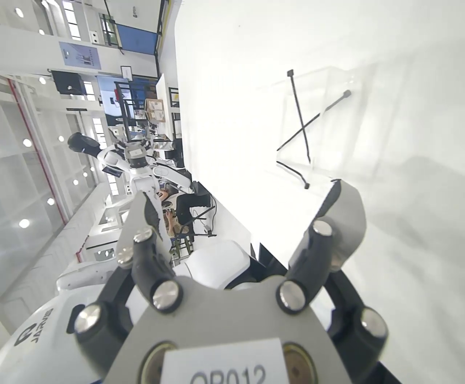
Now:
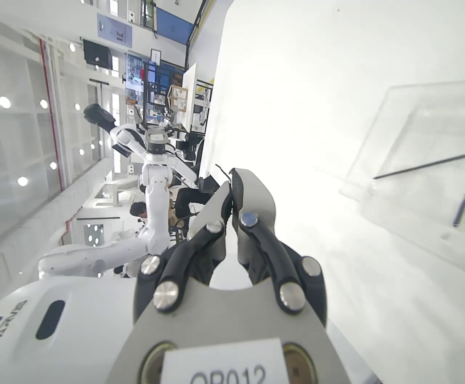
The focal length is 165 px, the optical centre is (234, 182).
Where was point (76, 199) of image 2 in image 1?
[81, 230]
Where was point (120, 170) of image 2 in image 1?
[117, 191]
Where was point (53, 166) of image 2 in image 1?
[51, 202]
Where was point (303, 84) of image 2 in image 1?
[232, 85]
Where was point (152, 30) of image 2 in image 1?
[118, 47]
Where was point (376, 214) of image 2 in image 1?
[284, 174]
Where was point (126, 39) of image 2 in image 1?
[94, 61]
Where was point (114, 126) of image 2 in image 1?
[100, 150]
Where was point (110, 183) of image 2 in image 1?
[111, 206]
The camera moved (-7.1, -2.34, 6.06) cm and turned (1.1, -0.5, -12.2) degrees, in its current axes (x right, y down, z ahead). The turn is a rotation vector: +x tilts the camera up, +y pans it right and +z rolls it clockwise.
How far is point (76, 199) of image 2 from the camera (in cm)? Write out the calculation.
Same point in image 1: (81, 230)
Lens distortion: too large to triangulate
Depth by eye ≈ 459.7 cm
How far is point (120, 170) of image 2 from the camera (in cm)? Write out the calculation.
Same point in image 1: (117, 191)
Lens distortion: small
Corrected for the turn = (117, 191) rotated by (-1.1, 0.5, 12.2) degrees = (120, 169)
Shift in y = 169 - 170 = -1 px, too small to triangulate
Depth by eye ≈ 541.7 cm
